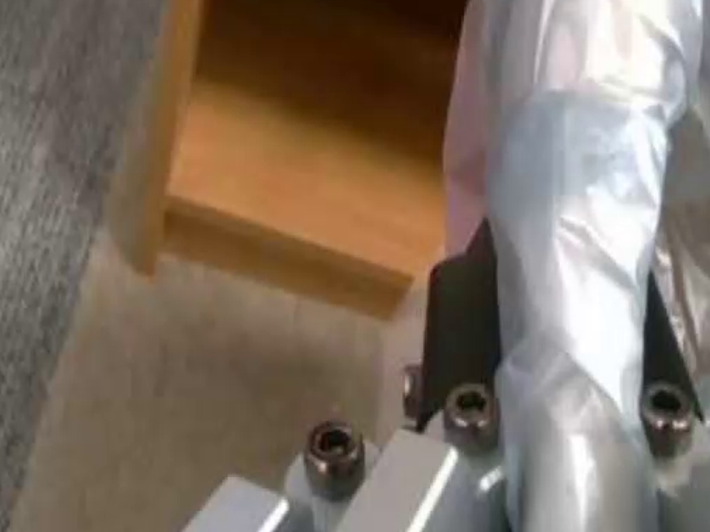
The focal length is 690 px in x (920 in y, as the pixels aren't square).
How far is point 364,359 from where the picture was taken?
1.663ft

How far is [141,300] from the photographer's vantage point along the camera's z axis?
1.566 ft

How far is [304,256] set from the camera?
1.580 ft

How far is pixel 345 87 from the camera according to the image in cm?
51.6

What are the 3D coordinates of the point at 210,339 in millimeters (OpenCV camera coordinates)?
(-93, 36, 479)

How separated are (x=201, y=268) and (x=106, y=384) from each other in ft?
0.278

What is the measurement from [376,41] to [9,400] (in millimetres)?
308

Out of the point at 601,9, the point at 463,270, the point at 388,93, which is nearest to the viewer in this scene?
the point at 601,9

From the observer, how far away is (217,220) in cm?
44.4

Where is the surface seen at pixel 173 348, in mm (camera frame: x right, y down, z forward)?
(-114, 39, 470)

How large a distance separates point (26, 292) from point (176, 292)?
0.086m

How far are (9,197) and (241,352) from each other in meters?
0.164

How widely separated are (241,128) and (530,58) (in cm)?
38.3

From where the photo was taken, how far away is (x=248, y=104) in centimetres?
48.0

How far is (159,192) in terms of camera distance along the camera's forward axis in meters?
0.436

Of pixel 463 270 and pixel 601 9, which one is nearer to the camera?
pixel 601 9

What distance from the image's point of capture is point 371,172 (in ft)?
1.606

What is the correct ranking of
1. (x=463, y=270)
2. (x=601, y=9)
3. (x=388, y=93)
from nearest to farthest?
(x=601, y=9)
(x=463, y=270)
(x=388, y=93)

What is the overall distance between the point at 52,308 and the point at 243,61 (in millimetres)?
170

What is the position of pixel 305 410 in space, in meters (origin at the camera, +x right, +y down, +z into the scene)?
(-0.031, 0.072, 0.479)

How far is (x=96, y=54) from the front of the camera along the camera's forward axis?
0.547m
